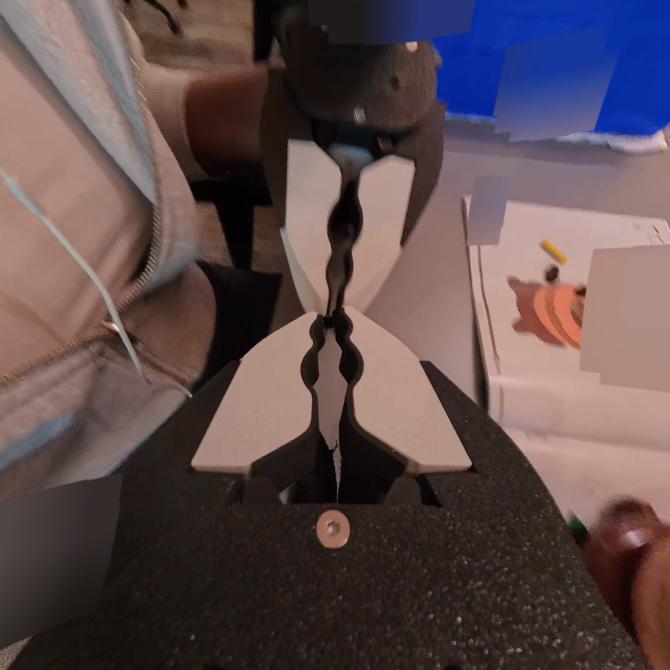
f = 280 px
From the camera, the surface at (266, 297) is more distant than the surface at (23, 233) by 243 mm.
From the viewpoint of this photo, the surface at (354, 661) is 37 mm away.
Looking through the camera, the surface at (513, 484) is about 60 mm away.
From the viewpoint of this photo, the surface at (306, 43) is 128 mm away.
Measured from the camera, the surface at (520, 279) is 217 mm away.
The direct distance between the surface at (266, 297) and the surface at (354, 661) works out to 359 mm.
